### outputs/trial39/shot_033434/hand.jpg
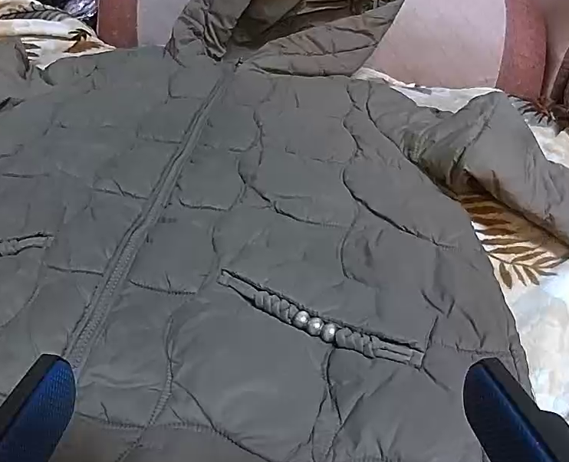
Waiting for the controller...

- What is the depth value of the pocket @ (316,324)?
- About 29.1 centimetres.
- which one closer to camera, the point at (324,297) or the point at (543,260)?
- The point at (324,297).
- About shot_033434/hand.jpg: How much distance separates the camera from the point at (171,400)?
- About 24.0 centimetres.
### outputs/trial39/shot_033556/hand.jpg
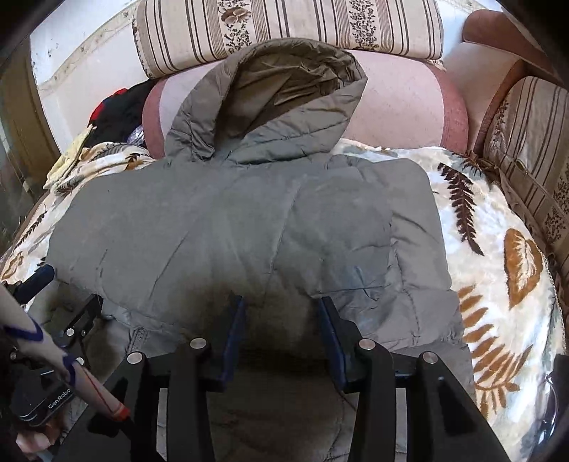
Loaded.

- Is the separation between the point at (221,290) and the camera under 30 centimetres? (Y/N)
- Y.
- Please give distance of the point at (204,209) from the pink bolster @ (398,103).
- About 41.4 centimetres.
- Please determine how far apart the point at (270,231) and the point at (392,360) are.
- About 10.7 centimetres.
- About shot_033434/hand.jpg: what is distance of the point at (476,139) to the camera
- About 41.9 centimetres.
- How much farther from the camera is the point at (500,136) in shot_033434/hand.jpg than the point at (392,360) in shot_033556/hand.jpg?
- 37.2 centimetres.
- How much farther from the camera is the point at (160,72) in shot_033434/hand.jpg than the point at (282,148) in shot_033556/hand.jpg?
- 28.5 centimetres.
